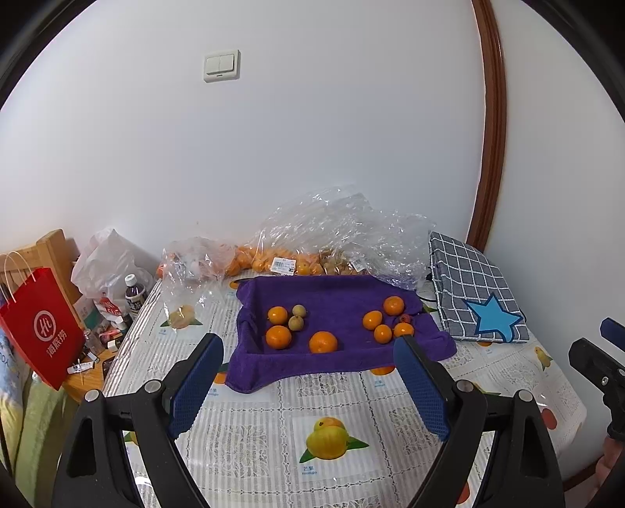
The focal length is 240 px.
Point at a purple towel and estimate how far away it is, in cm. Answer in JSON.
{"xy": [337, 302], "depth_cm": 49.0}
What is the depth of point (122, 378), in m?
0.281
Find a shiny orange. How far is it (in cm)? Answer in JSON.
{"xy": [322, 342], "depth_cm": 35.2}
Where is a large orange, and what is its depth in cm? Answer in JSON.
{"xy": [393, 304], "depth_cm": 44.3}
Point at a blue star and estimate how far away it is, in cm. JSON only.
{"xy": [491, 314], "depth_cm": 42.1}
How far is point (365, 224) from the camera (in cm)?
54.8
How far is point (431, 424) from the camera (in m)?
0.066
